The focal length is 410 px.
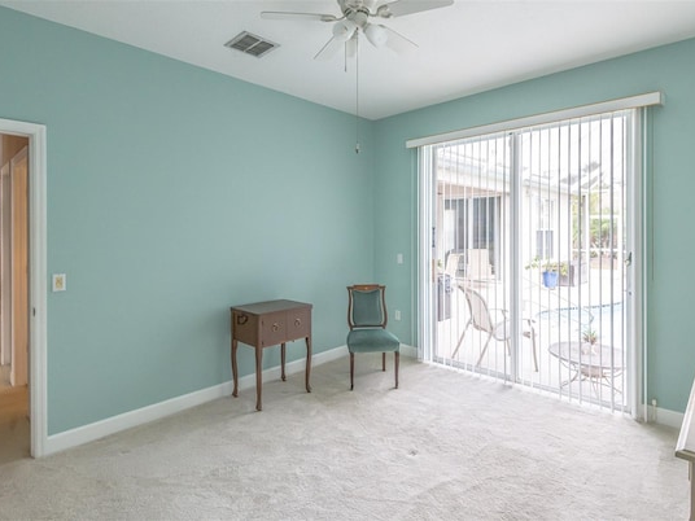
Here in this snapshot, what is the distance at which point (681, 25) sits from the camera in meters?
2.72

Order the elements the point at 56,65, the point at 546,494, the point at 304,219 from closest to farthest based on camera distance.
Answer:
the point at 546,494, the point at 56,65, the point at 304,219

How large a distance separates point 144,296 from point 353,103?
2.81m

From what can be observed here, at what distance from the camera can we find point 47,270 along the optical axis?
8.75 ft

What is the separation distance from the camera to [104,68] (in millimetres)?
2891

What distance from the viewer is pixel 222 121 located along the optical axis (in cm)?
359

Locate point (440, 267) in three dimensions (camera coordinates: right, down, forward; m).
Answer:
(1.01, 0.08, 4.48)

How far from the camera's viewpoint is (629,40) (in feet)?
9.63

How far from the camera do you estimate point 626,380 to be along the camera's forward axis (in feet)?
10.6

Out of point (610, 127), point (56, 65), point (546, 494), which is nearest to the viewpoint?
point (546, 494)

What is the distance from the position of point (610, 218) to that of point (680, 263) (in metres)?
0.55

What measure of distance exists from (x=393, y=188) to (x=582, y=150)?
2.02m

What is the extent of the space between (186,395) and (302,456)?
1286 mm

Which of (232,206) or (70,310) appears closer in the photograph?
(70,310)

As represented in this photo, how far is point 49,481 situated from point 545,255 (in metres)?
3.90

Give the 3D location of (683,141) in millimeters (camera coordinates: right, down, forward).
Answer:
(2384, -840, 2926)

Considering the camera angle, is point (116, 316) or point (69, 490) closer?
point (69, 490)

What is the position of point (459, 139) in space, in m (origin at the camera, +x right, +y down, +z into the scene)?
(1.13, -1.22, 4.16)

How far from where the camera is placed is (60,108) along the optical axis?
271 centimetres

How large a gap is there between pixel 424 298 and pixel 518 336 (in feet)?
3.49

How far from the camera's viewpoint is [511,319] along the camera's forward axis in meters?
3.89

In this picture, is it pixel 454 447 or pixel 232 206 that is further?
pixel 232 206

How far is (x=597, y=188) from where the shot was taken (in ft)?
10.7
